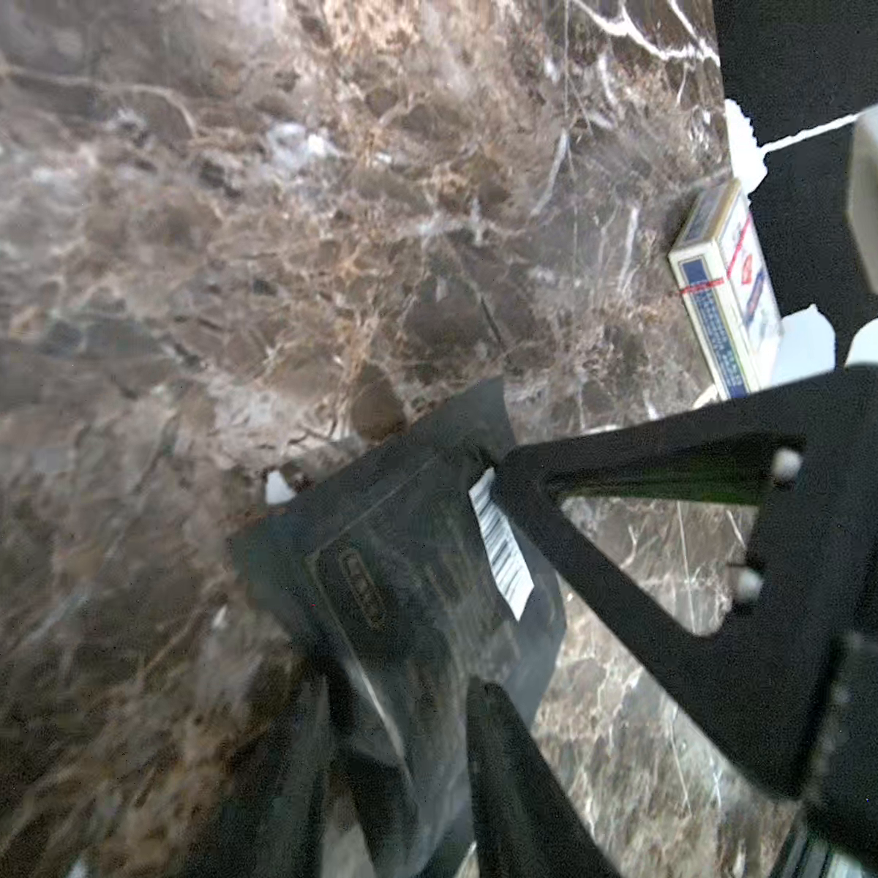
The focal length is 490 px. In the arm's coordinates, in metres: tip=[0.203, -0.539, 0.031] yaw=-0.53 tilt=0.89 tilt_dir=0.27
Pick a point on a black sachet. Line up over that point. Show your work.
Black sachet: pixel (415, 593)
Going straight down, the gripper lands at: (383, 698)
Gap right in the image ≈ 0.009 m
Gap up in the image ≈ 0.018 m
Image right, in the arm's axes = (cos(yaw), sin(yaw)) = (cos(-0.53), sin(-0.53)) = (0.863, -0.506)
Image up, in the arm's axes = (-sin(yaw), cos(yaw)) = (0.506, 0.863)
Move = gap right × image right + gap up × image up = 0.009 × (0.863, -0.506) + 0.018 × (0.506, 0.863) = (0.017, 0.011) m
New position = tip + move = (0.203, -0.539) + (0.017, 0.011) = (0.220, -0.528) m
Distance to move = √(0.017² + 0.011²) = 0.02025 m
Already lined up (within 0.02 m)? 0.02025 ≥ 0.02, so no
